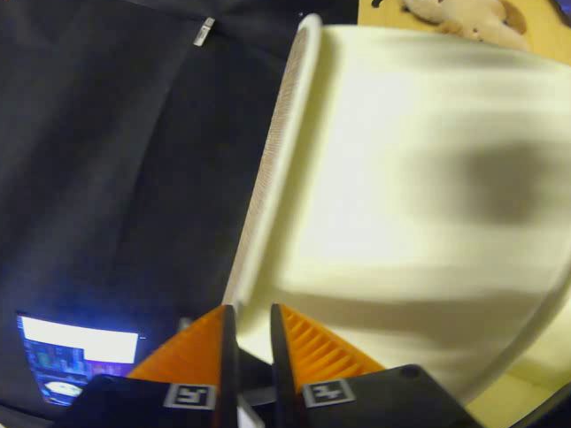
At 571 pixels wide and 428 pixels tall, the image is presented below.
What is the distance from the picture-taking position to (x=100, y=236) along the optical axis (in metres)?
0.69

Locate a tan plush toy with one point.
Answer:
(460,6)

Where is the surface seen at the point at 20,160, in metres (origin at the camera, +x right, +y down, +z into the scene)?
(-0.694, -0.145, 0.518)

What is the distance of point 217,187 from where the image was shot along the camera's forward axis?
82.7cm

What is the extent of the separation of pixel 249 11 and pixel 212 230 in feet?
2.54

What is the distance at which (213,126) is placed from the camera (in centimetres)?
78.0

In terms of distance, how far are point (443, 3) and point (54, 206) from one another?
0.97m

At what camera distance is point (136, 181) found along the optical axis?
71.0 cm

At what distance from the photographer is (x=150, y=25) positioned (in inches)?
23.62

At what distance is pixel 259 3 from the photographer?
0.62 meters

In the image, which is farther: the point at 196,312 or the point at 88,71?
the point at 196,312

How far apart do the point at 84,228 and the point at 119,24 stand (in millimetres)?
689

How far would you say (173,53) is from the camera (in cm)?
66.6

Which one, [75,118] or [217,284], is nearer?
[75,118]

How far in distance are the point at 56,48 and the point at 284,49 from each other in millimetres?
713

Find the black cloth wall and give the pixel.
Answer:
(49, 152)

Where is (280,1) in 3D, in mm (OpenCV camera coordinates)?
(9, -684, 610)

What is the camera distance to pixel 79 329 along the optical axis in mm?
564

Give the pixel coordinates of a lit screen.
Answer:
[80, 360]
